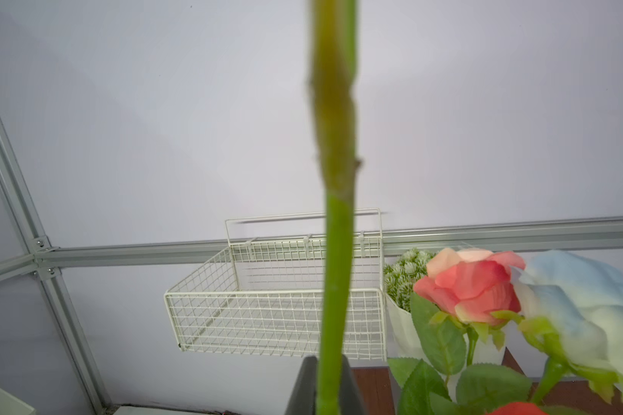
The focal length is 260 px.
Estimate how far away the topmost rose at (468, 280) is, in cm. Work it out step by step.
Actual size ≈ 5.1 cm
Opposite edges: (464, 322), (472, 248)
Size in pixels = sqrt((472 - 464)^2 + (322 - 248)^2) = 74 px
Depth = focal length * actual size / size in pixels = 260 * 5.1 / 74 = 17.9 cm
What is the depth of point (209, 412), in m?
0.610
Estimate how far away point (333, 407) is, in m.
0.062
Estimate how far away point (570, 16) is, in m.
0.297
